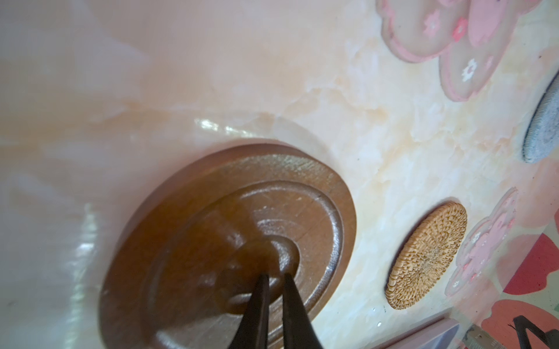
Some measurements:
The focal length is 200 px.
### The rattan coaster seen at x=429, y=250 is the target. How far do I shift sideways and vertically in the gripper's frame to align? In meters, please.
0.141 m right; 0.051 m down

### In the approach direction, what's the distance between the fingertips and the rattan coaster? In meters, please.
0.064 m

